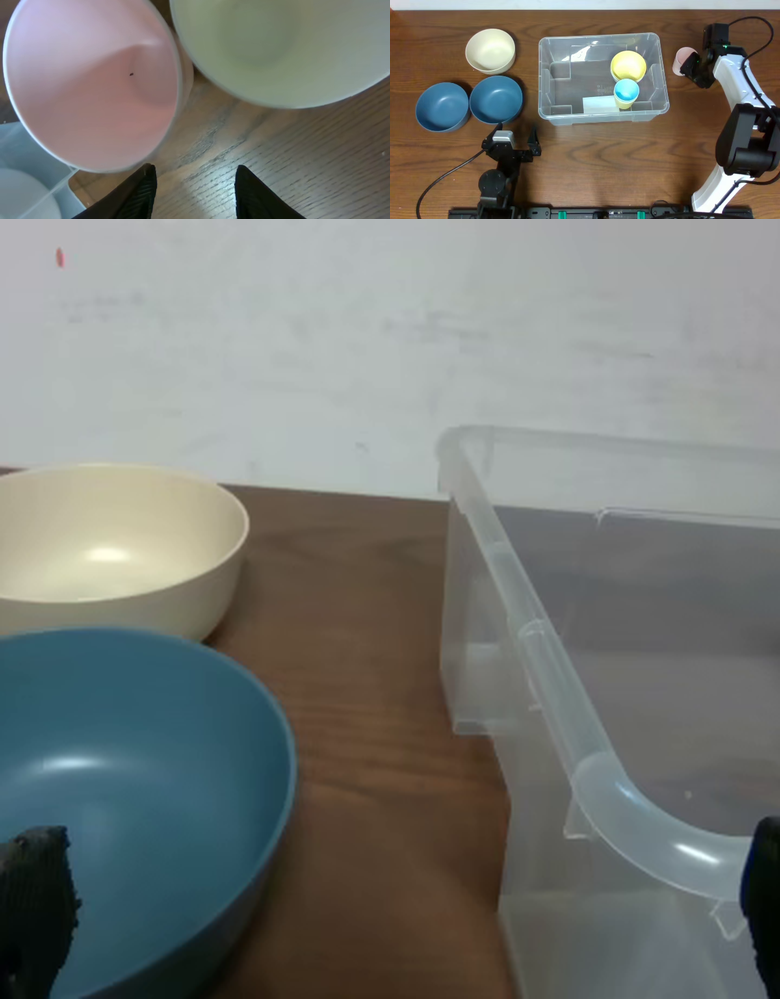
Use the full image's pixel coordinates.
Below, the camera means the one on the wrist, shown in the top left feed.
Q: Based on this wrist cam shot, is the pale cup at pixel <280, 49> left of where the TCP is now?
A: no
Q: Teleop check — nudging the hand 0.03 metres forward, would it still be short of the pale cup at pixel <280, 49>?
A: yes
